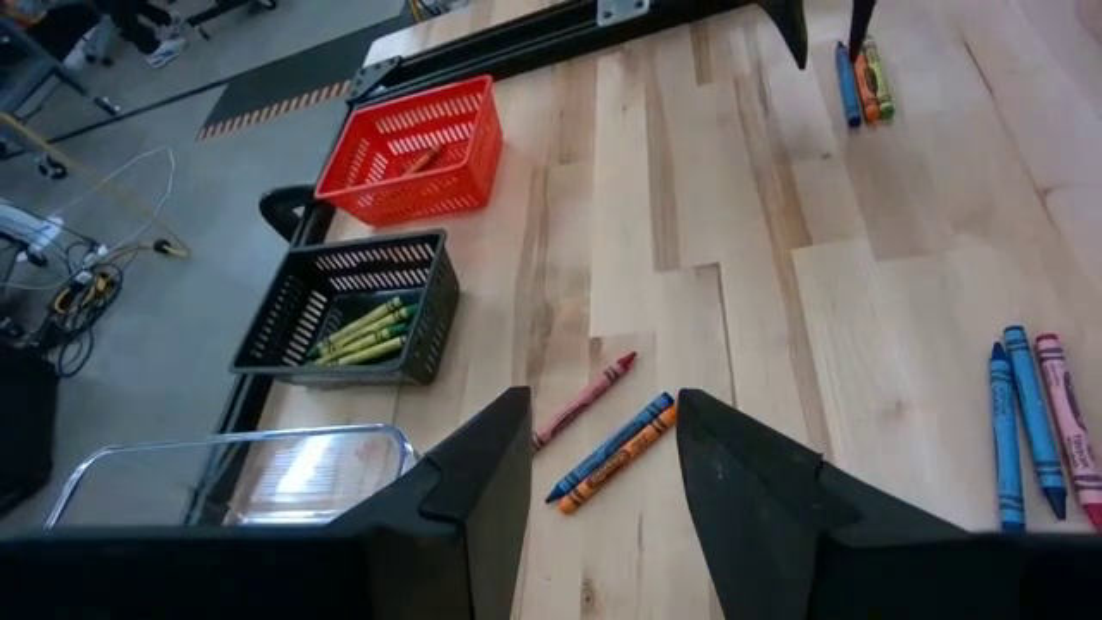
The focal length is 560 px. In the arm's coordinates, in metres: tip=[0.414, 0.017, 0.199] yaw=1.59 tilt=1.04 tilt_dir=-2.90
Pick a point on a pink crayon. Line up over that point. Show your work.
Pink crayon: at (1051, 352)
Where the gripper would land: (729, 601)
Gap right in the image ≈ 0.169 m
Gap up in the image ≈ 0.095 m
Image right, in the arm's axes = (cos(yaw), sin(yaw)) = (cos(1.59), sin(1.59)) = (-0.019, 1.000)
Image up, in the arm's axes = (-sin(yaw), cos(yaw)) = (-1.000, -0.019)
Move = gap right × image right + gap up × image up = 0.169 × (-0.019, 1.000) + 0.095 × (-1.000, -0.019) = (-0.098, 0.167) m
Target = tip + move = (0.414, 0.017) + (-0.098, 0.167) = (0.316, 0.184) m
Distance to move = √((-0.098)² + 0.167²) = 0.194 m
Lined up before moving (within 0.02 m)? 0.194 ≥ 0.02, so no
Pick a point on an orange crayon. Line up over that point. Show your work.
Orange crayon: at (582, 491)
Where the gripper would land: (729, 601)
Gap right in the image ≈ -0.068 m
Gap up in the image ≈ 0.058 m
Image right, in the arm's axes = (cos(yaw), sin(yaw)) = (cos(1.59), sin(1.59)) = (-0.019, 1.000)
Image up, in the arm's axes = (-sin(yaw), cos(yaw)) = (-1.000, -0.019)
Move = gap right × image right + gap up × image up = -0.068 × (-0.019, 1.000) + 0.058 × (-1.000, -0.019) = (-0.057, -0.069) m
Target = tip + move = (0.414, 0.017) + (-0.057, -0.069) = (0.357, -0.052) m
Distance to move = √((-0.057)² + (-0.069)²) = 0.089 m
Lined up before moving (within 0.02 m)? 0.089 ≥ 0.02, so no
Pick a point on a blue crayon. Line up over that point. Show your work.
Blue crayon: at (663, 402)
Where the gripper would land: (729, 601)
Gap right in the image ≈ -0.017 m
Gap up in the image ≈ 0.102 m
Image right, in the arm's axes = (cos(yaw), sin(yaw)) = (cos(1.59), sin(1.59)) = (-0.019, 1.000)
Image up, in the arm's axes = (-sin(yaw), cos(yaw)) = (-1.000, -0.019)
Move = gap right × image right + gap up × image up = -0.017 × (-0.019, 1.000) + 0.102 × (-1.000, -0.019) = (-0.102, -0.019) m
Target = tip + move = (0.414, 0.017) + (-0.102, -0.019) = (0.312, -0.002) m
Distance to move = √((-0.102)² + (-0.019)²) = 0.104 m
Lined up before moving (within 0.02 m)? 0.104 ≥ 0.02, so no
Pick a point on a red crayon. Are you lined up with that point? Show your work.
Red crayon: at (598, 386)
Where the gripper would land: (729, 601)
Gap right in the image ≈ -0.055 m
Gap up in the image ≈ 0.121 m
Image right, in the arm's axes = (cos(yaw), sin(yaw)) = (cos(1.59), sin(1.59)) = (-0.019, 1.000)
Image up, in the arm's axes = (-sin(yaw), cos(yaw)) = (-1.000, -0.019)
Move = gap right × image right + gap up × image up = -0.055 × (-0.019, 1.000) + 0.121 × (-1.000, -0.019) = (-0.120, -0.057) m
Target = tip + move = (0.414, 0.017) + (-0.120, -0.057) = (0.294, -0.040) m
Distance to move = √((-0.120)² + (-0.057)²) = 0.133 m
Lined up (within 0.02 m)? 0.133 ≥ 0.02, so no
